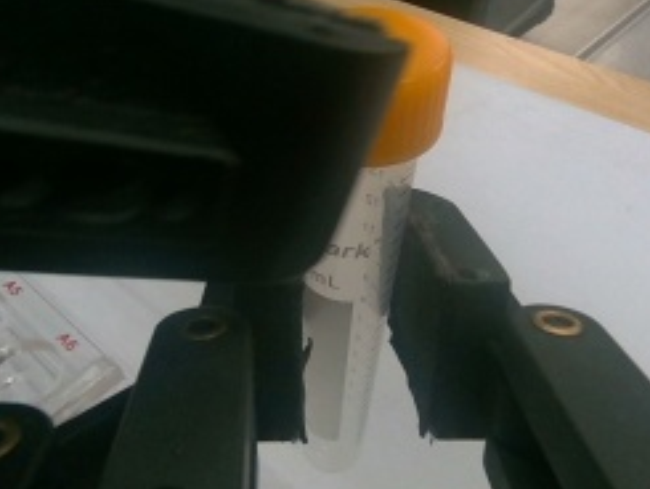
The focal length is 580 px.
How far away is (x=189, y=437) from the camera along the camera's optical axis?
62mm

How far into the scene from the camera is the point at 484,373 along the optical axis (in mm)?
91

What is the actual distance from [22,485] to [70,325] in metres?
0.081

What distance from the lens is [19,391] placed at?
0.122 m

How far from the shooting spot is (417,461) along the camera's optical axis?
187 millimetres

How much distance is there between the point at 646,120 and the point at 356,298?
1.130ft

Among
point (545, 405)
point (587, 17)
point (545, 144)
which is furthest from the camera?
point (587, 17)

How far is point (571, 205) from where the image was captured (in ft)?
0.912

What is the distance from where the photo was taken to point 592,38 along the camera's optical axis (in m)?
1.977

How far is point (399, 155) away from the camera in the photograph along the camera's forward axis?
3.13 inches

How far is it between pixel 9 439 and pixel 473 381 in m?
0.066

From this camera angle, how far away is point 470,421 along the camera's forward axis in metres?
0.095

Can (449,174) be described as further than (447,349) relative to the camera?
Yes

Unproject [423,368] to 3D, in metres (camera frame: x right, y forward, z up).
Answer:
(0.016, 0.096, -0.020)

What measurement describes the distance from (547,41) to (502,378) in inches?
83.55

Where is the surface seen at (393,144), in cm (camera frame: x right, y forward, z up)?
(0.9, 7.7, 1.3)

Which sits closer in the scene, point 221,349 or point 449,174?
point 221,349

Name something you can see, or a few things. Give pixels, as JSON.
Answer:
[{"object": "clear orange-capped tube", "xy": [367, 245]}]
